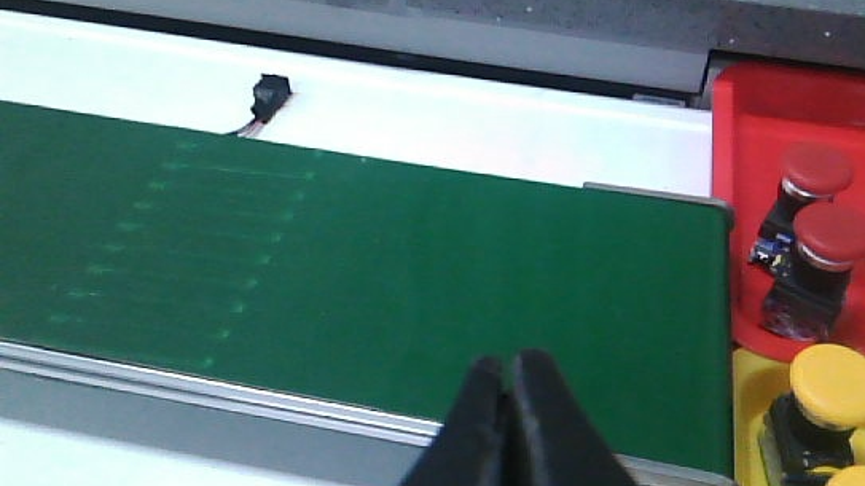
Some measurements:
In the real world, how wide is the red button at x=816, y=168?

~1.4 in.

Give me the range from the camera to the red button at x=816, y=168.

~16.3 in.

